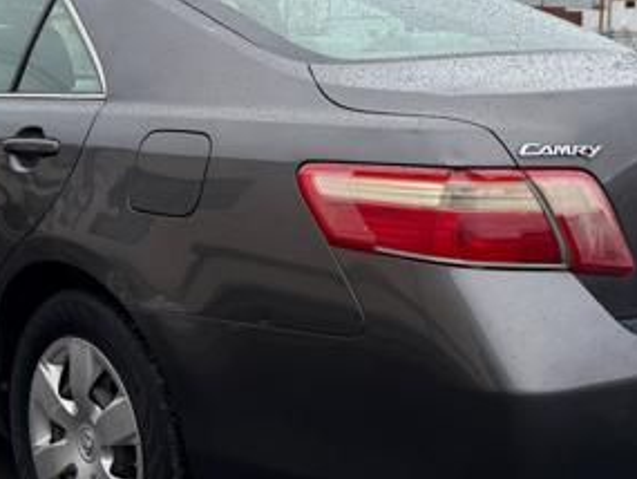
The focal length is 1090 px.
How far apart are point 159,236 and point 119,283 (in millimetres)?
156

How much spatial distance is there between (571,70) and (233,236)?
874 mm

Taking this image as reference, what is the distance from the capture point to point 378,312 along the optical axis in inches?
78.8

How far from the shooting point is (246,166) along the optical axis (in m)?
2.19

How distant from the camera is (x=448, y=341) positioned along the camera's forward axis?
6.40 feet

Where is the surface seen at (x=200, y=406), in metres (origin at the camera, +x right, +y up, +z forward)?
(-0.25, -0.34, 2.28)

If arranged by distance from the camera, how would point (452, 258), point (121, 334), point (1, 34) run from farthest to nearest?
point (1, 34), point (121, 334), point (452, 258)

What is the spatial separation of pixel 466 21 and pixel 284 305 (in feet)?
4.14

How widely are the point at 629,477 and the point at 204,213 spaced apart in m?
0.95

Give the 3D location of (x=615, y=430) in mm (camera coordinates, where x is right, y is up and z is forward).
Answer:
(525, -336, 2007)

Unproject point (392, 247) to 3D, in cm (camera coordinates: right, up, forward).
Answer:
(13, -1, 200)

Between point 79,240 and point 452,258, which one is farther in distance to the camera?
point 79,240

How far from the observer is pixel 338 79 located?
2260mm

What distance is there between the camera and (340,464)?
2113 mm

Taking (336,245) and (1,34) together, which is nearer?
(336,245)

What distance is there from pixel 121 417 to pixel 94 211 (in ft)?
1.53

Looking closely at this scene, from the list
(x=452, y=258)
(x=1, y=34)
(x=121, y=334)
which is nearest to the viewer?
(x=452, y=258)

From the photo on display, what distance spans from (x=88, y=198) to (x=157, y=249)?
0.93 feet

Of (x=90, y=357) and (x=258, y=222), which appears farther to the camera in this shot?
(x=90, y=357)

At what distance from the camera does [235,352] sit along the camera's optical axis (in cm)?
219

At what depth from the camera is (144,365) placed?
237cm

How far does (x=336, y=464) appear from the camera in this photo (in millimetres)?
2118

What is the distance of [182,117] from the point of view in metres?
2.37
